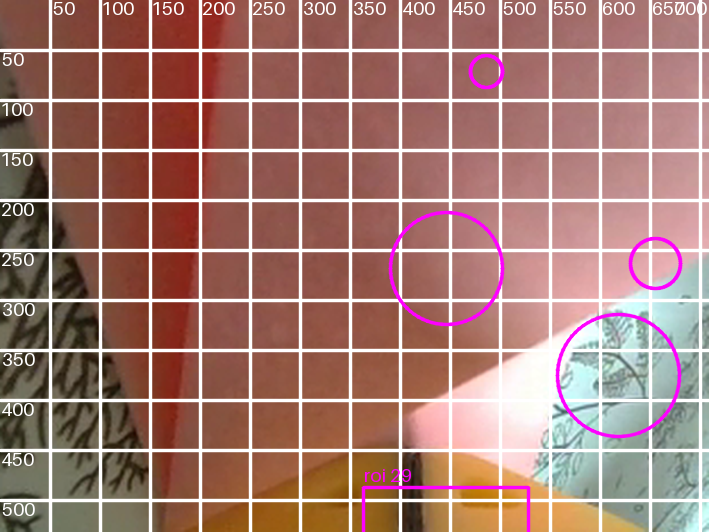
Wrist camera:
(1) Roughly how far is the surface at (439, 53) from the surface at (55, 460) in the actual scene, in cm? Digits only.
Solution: 3.9
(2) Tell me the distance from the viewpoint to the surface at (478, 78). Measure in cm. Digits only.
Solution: 6.1
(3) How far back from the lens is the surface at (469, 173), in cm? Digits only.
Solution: 6.5
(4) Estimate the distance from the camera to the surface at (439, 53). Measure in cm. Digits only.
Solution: 6.0
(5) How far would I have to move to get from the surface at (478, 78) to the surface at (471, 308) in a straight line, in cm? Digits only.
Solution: 2.0
